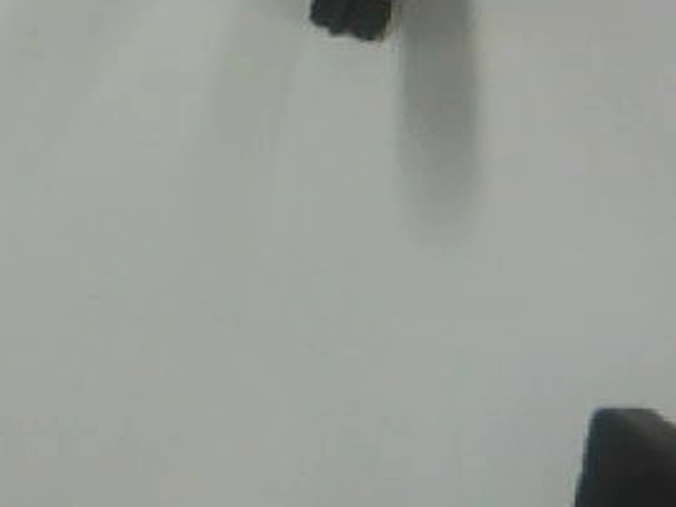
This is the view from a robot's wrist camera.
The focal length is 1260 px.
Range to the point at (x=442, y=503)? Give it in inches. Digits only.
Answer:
16.3
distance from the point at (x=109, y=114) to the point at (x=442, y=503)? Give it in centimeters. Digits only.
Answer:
20.6
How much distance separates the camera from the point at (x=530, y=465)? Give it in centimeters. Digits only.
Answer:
42.7
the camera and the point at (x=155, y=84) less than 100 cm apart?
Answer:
yep
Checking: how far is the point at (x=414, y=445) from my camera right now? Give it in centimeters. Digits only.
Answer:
42.5
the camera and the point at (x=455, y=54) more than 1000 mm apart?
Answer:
nope
